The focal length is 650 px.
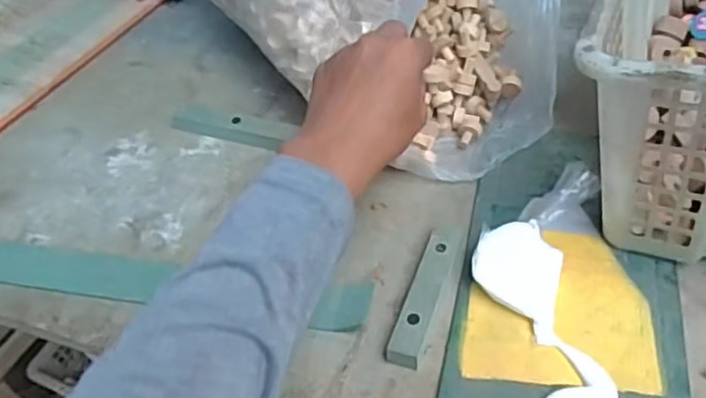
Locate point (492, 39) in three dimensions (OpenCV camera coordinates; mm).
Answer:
(124, -141, 558)

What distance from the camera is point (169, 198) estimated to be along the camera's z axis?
0.538m

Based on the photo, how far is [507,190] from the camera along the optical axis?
49.4 cm

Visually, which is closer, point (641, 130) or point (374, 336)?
point (641, 130)

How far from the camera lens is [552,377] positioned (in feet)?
1.279

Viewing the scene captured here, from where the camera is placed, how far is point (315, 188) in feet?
1.192

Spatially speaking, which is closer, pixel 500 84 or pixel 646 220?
pixel 646 220

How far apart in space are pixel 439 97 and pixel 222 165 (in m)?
0.192

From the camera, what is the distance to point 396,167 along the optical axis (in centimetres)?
51.4

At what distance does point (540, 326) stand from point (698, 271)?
0.409 feet

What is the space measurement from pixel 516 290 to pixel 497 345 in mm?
39

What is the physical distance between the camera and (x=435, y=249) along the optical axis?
0.452 m

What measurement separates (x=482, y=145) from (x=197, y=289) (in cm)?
28.0

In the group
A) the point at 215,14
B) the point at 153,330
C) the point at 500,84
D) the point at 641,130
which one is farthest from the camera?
the point at 215,14

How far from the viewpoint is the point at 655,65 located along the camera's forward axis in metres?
0.320

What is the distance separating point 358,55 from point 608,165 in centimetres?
17.3

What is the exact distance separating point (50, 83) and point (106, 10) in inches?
4.55

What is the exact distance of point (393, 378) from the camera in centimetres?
40.9

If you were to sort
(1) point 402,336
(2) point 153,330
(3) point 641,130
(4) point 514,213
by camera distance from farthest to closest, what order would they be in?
(4) point 514,213
(1) point 402,336
(3) point 641,130
(2) point 153,330

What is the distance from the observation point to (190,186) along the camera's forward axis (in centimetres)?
54.3

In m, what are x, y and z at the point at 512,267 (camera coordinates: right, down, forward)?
(0.108, 0.046, 0.431)

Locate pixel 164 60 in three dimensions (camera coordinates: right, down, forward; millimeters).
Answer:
(-191, -142, 673)

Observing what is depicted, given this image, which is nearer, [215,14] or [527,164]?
[527,164]
